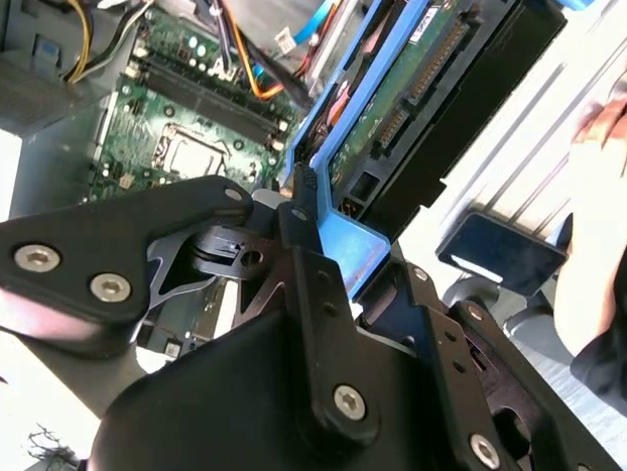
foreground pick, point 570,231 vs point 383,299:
point 383,299
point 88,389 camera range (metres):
0.061
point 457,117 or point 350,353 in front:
point 350,353
